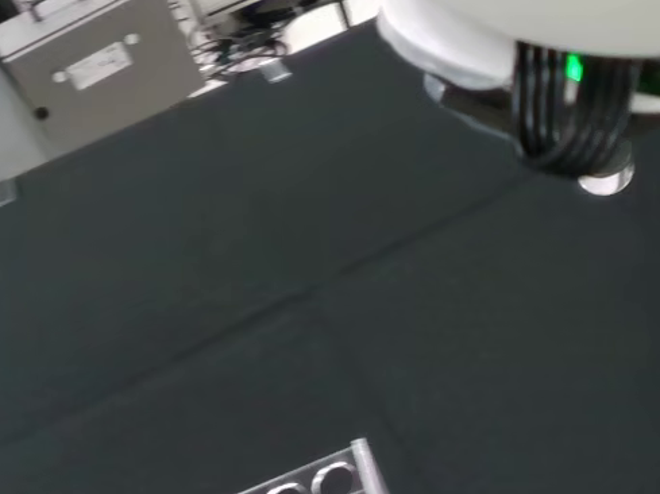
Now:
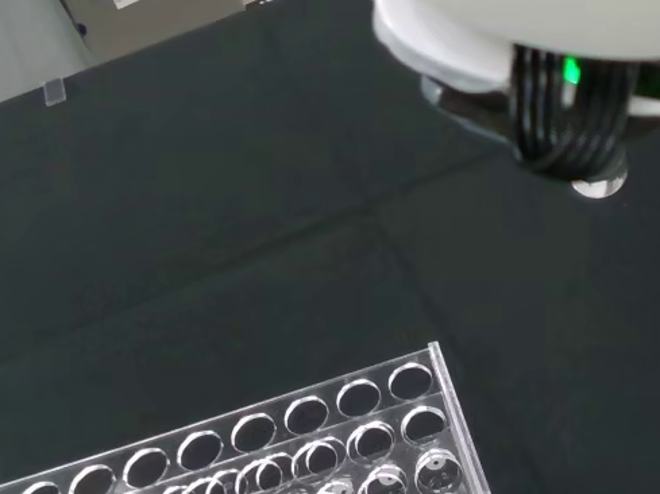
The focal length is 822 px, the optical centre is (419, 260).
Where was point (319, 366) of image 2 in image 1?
[249, 469]
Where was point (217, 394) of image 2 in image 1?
out of view
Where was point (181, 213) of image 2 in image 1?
[116, 315]
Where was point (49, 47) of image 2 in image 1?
[6, 137]
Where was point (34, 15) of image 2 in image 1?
out of view
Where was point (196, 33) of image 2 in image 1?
[134, 127]
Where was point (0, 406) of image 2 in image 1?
out of view
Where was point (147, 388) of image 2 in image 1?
out of view
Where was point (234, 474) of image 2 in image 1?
out of view
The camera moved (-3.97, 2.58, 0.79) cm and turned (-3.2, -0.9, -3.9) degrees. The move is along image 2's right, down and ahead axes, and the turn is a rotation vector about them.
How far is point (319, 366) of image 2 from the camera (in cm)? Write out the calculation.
Match in image 1: (249, 469)
Lens distortion: small
Without the rotation = (249, 469) rotated by (3.2, 0.9, 3.9) degrees = (252, 409)
Disparity in x = 252 - 319 = -67 px
Pixels from centre = 252 - 419 = -167 px
Depth = (focal length · move right - pixels from centre · move ahead) / disparity = (822 · (-3.97) - (-167) · 0.79) / (-67) = (-3263.34 - (-131.93)) / (-67) = -3131.41 / (-67) = 46.7 cm
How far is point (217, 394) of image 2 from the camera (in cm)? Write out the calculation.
Match in image 1: out of view, so can't triangulate
Depth ≈ 47.1 cm
